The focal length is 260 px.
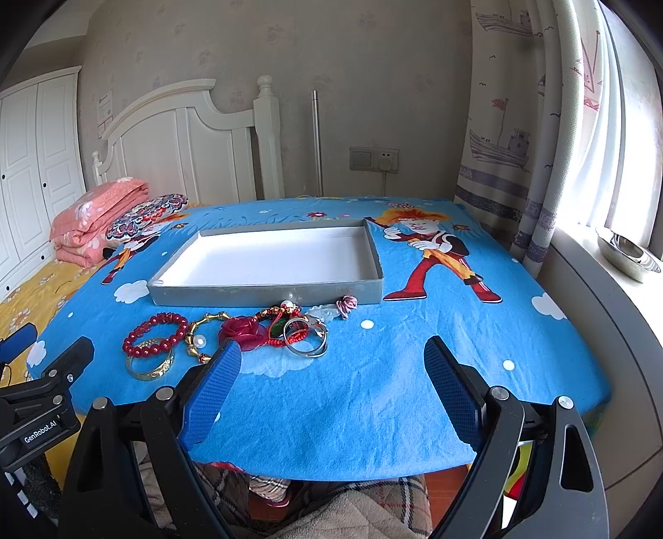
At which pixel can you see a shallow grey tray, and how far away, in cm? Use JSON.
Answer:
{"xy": [265, 293], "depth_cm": 26.4}

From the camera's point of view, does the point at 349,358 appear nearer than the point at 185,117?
Yes

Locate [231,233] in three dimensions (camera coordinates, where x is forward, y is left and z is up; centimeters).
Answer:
(40.7, 17.2, 6.9)

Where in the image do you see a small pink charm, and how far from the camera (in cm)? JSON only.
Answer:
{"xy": [346, 303], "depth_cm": 25.4}

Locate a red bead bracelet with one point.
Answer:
[154,333]

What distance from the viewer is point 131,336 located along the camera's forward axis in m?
0.22

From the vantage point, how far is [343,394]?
0.18 meters

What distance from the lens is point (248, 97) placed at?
0.80 m

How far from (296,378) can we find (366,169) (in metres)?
0.82

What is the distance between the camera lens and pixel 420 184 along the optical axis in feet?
2.77

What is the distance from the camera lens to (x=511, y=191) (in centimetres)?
46.9

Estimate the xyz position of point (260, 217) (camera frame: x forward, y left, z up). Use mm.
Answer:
(524, 155, 121)

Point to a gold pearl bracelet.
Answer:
(197, 337)

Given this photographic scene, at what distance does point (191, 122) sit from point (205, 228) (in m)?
0.74

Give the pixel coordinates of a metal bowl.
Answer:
[627, 253]

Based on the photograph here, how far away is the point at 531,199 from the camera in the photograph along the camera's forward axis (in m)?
0.32

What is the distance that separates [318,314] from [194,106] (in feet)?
3.62

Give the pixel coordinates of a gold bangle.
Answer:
(149, 360)

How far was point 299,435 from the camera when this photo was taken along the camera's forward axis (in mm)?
154

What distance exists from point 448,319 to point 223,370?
22.6 centimetres

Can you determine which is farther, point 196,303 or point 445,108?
point 445,108

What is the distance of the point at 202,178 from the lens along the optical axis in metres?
0.98

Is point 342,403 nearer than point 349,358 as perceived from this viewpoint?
Yes
